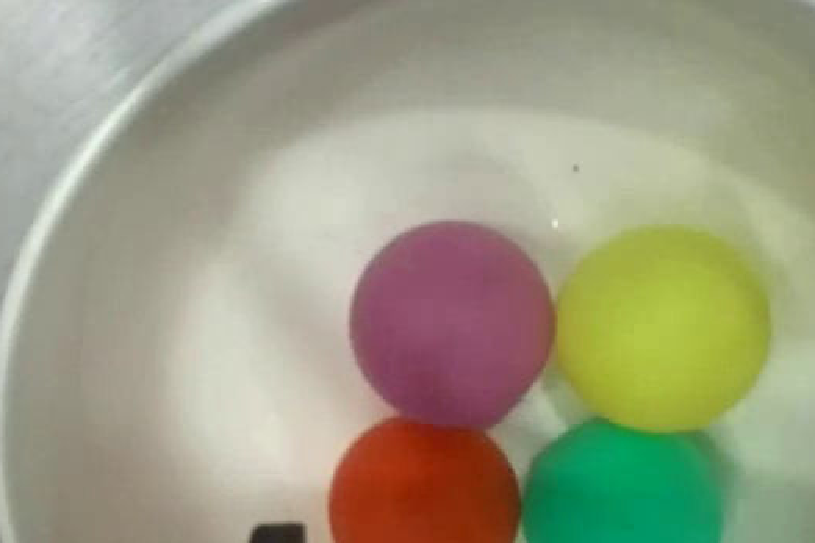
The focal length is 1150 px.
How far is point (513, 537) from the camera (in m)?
0.24
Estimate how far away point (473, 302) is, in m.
0.21
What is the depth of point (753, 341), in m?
0.21
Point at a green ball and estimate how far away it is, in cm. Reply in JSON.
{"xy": [621, 518], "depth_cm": 22.3}
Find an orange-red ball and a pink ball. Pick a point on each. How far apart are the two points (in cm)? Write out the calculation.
Orange-red ball: pixel (424, 509), depth ≈ 23.1 cm
Pink ball: pixel (451, 326), depth ≈ 21.3 cm
Offset across the image ≈ 3.6 cm
Depth offset = 23.1 - 21.3 = 1.8 cm
Straight-line distance = sqrt(offset across the image^2 + depth offset^2) = sqrt(3.6^2 + 1.8^2) = 4.0 cm
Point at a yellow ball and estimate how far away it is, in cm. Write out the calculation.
Pixel: (662, 330)
Opposite edges: (556, 329), (771, 329)
Size in the image = 771 - 556 = 215 px
Physical size ≈ 4.0 cm
Distance = focal length * physical size / size in the image = 1150 * 4.0 / 215 = 21.4 cm
